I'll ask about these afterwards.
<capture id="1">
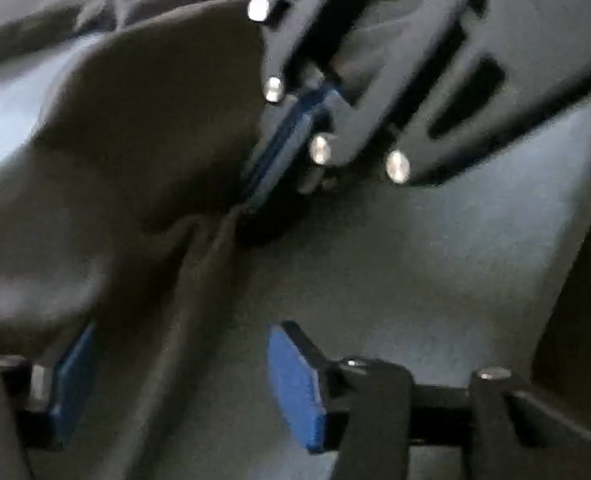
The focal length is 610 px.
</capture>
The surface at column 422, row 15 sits 5.5 inches from the camera.
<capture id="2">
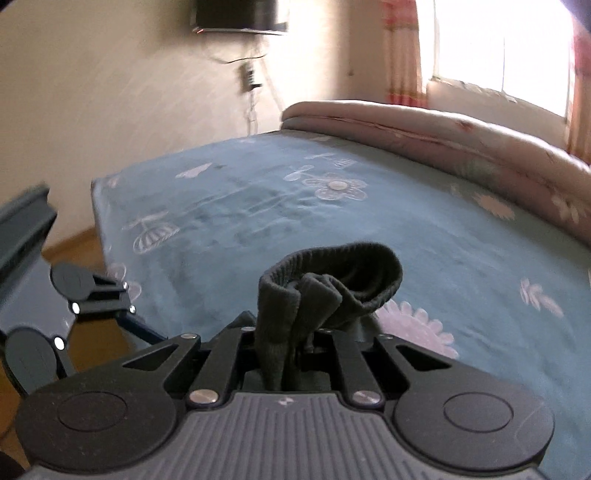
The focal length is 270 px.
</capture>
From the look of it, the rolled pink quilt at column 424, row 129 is 33.6 inches from the camera.
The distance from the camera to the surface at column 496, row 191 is 27.5 inches.
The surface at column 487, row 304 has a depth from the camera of 13.8 inches.
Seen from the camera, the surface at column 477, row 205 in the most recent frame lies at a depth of 24.7 inches.
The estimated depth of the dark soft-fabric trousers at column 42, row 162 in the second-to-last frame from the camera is 6.9 inches.
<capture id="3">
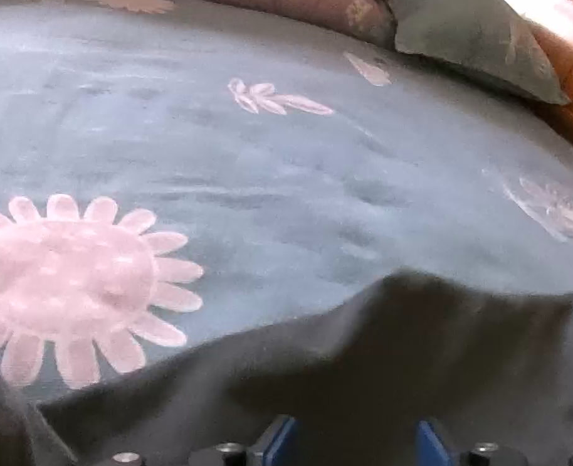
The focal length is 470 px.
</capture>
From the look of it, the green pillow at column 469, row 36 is 32.6 inches from the camera.
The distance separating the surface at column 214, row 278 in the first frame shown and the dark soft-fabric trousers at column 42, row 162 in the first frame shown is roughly 2.6 inches.
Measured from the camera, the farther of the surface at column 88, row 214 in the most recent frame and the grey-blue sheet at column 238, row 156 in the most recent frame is the grey-blue sheet at column 238, row 156 in the most recent frame.
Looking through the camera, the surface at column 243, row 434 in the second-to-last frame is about 1.8 inches away.
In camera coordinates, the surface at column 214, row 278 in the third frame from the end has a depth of 7.6 inches.
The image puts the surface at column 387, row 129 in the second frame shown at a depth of 38.6 inches.
